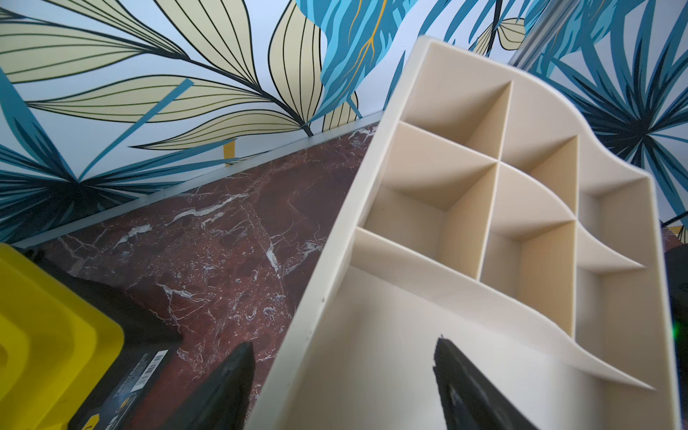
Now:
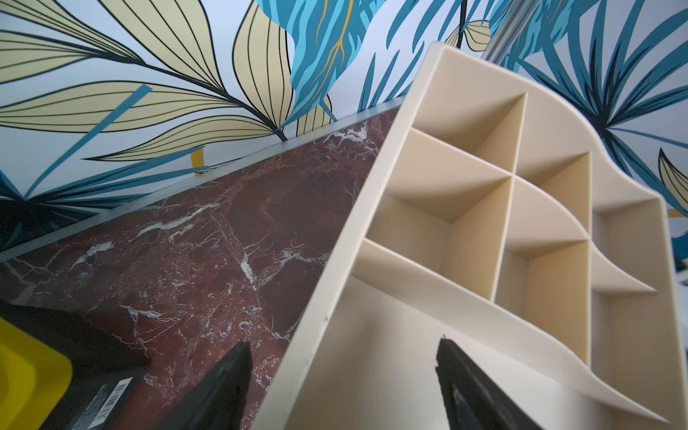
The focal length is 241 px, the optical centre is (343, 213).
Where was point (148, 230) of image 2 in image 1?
[183, 216]
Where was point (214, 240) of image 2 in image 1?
[242, 228]
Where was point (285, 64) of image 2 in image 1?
[316, 61]
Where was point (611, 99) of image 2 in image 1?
[655, 103]
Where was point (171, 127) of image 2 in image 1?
[207, 119]
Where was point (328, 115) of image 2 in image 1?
[354, 112]
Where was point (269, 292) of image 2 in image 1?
[292, 281]
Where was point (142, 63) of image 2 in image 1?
[187, 59]
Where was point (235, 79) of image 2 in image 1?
[269, 75]
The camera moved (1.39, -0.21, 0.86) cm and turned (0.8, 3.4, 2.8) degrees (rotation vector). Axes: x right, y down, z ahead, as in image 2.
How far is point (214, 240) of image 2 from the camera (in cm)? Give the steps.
Match in image 1: (242, 228)
Lens distortion: small
Corrected for the turn = (242, 228) rotated by (-0.8, -3.4, -2.8) degrees = (226, 237)
Shift in x = 226 - 214 = 12 px
Pixels from centre = 226 - 343 = -117 px
Depth = (focal length * move right - pixels from centre * move ahead) / shift = (241 * 1.39 - (-117) * 0.86) / 12 = (334.99 - (-100.62)) / 12 = 435.61 / 12 = 36.3 cm
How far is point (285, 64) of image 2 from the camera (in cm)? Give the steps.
Match in image 1: (316, 61)
Lens distortion: small, but non-square pixels can throw off triangulation
Depth ~ 35.3 cm
